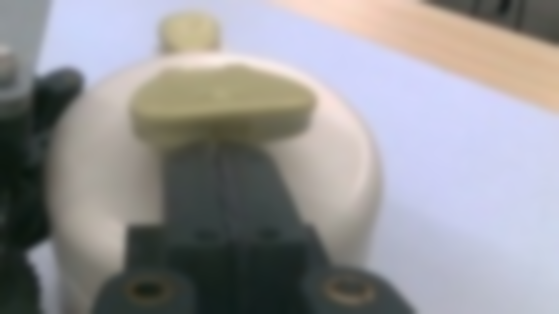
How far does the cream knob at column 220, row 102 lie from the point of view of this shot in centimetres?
10.1 centimetres

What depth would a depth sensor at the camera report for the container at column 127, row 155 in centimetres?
11.5 centimetres

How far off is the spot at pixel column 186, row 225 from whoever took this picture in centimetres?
7.9 centimetres

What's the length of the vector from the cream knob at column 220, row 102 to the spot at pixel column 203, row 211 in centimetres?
2.5 centimetres

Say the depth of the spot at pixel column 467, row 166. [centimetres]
31.0 centimetres

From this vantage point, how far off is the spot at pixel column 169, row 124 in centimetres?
10.0 centimetres

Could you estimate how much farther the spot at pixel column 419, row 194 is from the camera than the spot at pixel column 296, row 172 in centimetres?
17.9 centimetres

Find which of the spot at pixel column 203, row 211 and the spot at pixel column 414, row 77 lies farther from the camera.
the spot at pixel column 414, row 77

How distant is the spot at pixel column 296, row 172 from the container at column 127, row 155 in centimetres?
3.2 centimetres

